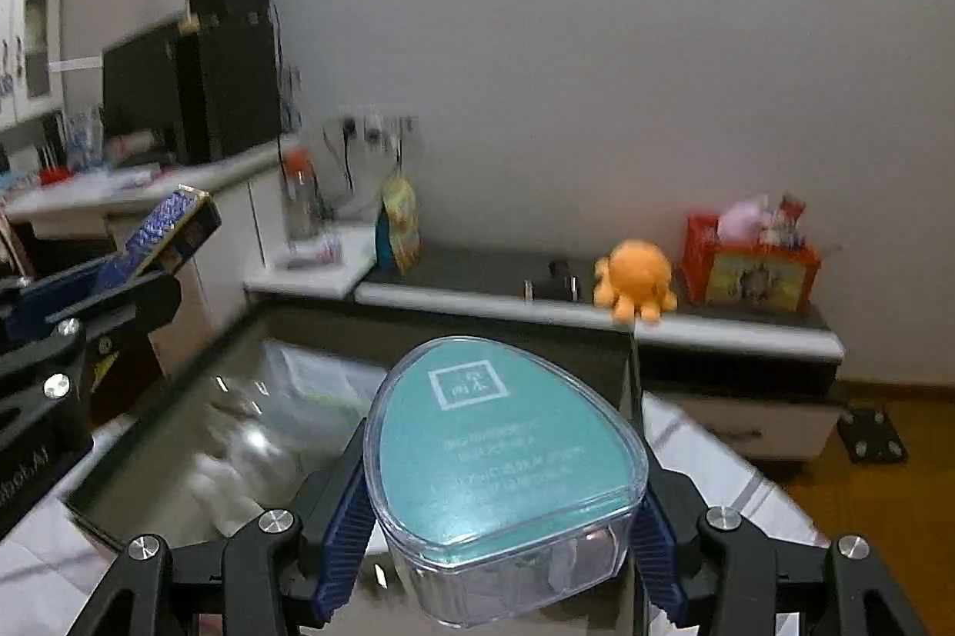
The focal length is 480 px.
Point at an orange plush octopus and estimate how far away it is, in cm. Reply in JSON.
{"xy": [632, 276], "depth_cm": 97.9}
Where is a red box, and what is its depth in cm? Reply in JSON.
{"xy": [752, 261], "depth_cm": 97.9}
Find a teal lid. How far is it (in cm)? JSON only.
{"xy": [505, 468], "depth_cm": 8.8}
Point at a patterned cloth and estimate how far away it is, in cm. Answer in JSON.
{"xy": [729, 476], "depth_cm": 25.1}
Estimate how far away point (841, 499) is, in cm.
95.2
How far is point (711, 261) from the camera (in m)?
1.003
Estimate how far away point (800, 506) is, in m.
0.959
